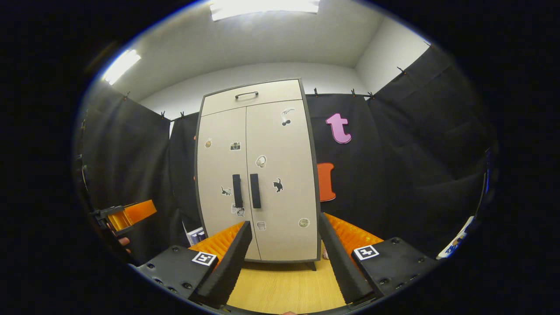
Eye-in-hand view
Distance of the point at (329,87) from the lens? 1.853 meters.
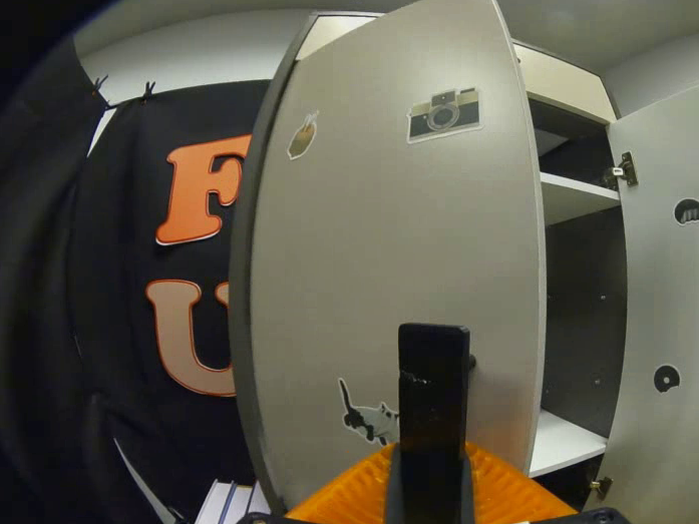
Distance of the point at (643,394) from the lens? 0.102 meters.
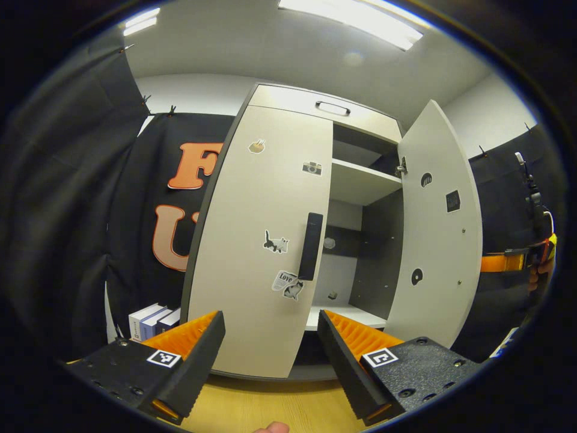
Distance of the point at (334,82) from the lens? 1.750 meters.
